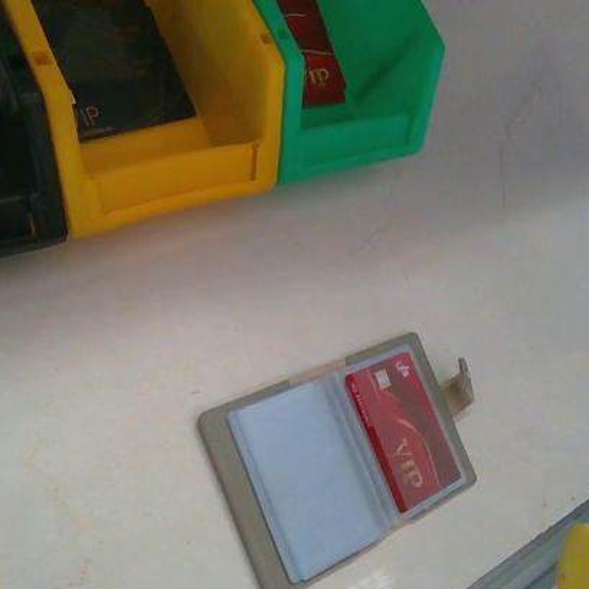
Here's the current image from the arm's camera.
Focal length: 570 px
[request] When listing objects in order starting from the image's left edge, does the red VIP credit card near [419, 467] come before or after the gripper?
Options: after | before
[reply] after
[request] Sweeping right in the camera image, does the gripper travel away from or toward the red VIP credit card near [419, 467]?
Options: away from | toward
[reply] toward
